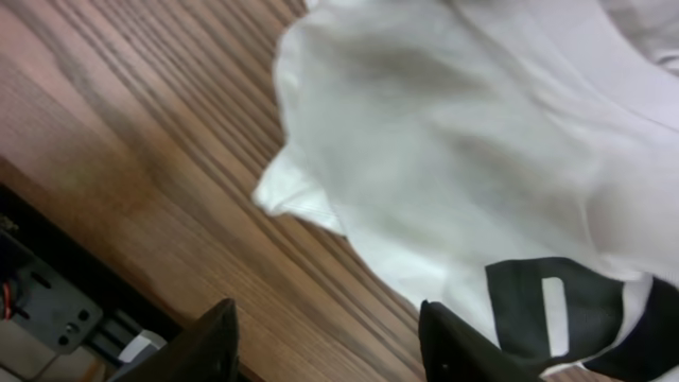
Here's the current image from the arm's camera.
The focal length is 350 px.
### How far to go forward till I'm level with the white garment located at (480, 153) (inches)?
3.6

### Tell me the sideways distance I'd have to cover to line up with the white garment located at (480, 153). Give it in inches. Count left as positive.
-2.8

### Work out whether, in its camera frame, the gripper shifts up or down to point straight at the white garment located at (480, 153).
up

